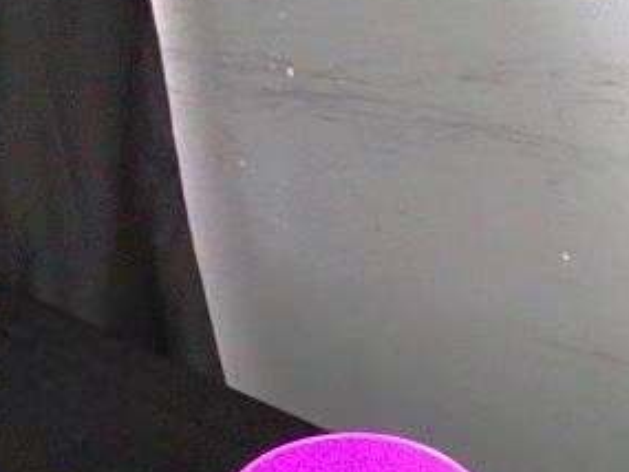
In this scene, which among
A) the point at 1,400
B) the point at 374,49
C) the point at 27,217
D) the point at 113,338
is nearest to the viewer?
the point at 1,400

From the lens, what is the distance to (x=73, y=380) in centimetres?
69.2

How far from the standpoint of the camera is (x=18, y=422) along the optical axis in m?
0.64

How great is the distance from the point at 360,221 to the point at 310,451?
768 mm

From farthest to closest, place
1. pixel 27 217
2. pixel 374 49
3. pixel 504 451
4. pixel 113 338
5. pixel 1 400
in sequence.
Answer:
1. pixel 27 217
2. pixel 504 451
3. pixel 374 49
4. pixel 113 338
5. pixel 1 400

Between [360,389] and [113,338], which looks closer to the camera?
[113,338]

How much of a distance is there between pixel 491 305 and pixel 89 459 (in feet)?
1.39

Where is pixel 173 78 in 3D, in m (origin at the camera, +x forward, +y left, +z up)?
(1.045, 0.170, 0.190)

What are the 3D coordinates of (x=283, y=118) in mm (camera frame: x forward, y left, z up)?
(949, 34, 128)

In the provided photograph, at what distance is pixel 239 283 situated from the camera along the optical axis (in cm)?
109.1

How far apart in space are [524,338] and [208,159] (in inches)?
17.21

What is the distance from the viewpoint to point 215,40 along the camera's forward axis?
0.98 metres

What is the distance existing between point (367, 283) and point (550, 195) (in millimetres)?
248

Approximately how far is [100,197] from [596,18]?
1.910ft

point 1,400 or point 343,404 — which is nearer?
point 1,400

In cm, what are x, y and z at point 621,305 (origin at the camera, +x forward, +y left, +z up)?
(75.7, -26.5, -6.0)

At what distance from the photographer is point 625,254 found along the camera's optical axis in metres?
0.74

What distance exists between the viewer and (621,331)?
0.77 meters

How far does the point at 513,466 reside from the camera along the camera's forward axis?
0.90 m

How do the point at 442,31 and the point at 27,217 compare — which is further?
the point at 27,217

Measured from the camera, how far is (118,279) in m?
1.03

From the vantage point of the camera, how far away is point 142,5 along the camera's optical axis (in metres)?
0.92

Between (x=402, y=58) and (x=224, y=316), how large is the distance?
460 mm
